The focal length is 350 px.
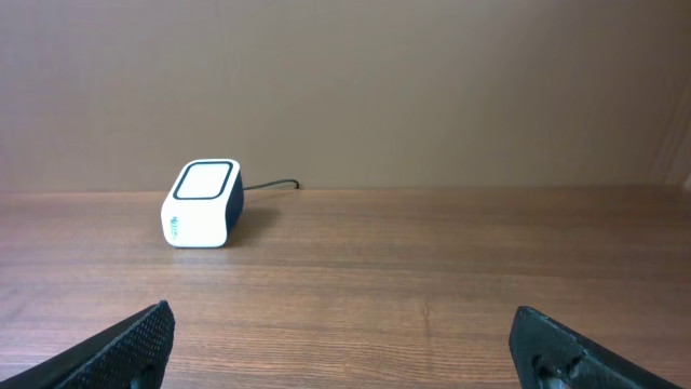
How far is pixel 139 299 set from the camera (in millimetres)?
390

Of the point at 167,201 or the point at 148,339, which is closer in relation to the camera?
the point at 148,339

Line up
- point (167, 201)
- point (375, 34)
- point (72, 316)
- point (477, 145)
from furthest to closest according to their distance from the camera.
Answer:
1. point (477, 145)
2. point (375, 34)
3. point (167, 201)
4. point (72, 316)

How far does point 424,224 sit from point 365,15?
0.324m

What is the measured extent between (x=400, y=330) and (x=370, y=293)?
0.060 metres

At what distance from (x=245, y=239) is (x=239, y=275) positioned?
0.084 meters

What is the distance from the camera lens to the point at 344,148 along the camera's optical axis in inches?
24.31

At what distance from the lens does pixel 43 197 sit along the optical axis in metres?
0.664

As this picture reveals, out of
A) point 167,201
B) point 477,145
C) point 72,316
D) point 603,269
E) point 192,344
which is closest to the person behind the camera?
point 192,344

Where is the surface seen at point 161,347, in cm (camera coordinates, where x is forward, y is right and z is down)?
(8.9, -4.6, 3.9)

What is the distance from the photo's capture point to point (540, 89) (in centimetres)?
55.7

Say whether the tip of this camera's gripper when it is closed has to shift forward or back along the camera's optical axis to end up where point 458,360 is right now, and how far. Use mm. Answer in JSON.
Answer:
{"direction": "forward", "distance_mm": 209}

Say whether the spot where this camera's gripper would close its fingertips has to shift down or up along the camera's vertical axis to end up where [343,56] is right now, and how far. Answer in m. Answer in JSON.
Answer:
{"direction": "up", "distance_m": 0.250}

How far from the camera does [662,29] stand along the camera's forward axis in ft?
1.679

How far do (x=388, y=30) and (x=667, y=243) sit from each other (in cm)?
48.0

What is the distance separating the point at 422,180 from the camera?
0.637 m

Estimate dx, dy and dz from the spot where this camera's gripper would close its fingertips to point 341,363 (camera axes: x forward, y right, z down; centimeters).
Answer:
(21.0, 0.0, 11.3)

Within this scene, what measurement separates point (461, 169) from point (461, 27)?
23.1cm

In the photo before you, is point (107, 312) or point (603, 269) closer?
point (107, 312)

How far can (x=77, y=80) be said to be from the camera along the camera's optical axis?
589 millimetres

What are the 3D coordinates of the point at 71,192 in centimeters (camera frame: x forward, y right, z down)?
(68.0, -53.0, -0.1)

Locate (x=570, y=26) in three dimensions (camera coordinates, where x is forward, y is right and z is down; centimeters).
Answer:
(51.6, 34.0, -24.8)

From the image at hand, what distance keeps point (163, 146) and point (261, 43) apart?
0.263 m

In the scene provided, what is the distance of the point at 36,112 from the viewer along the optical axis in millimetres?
619

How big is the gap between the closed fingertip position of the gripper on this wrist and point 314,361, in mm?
242

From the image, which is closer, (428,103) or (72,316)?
(72,316)

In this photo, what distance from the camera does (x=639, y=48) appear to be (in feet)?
1.716
